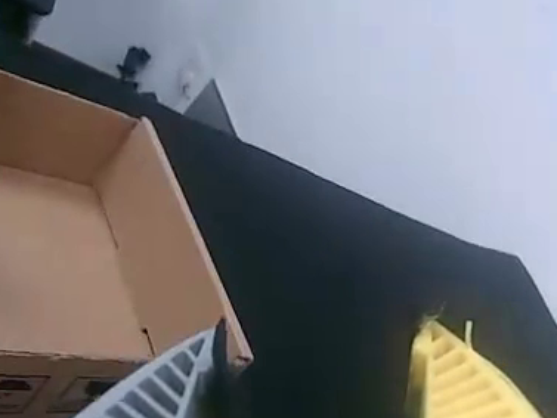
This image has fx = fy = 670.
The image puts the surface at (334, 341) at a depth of 428 millimetres.
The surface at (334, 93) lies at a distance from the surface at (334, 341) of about 797 millimetres.
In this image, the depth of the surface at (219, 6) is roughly 1579 millimetres.
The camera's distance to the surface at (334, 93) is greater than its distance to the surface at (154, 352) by 852 millimetres.
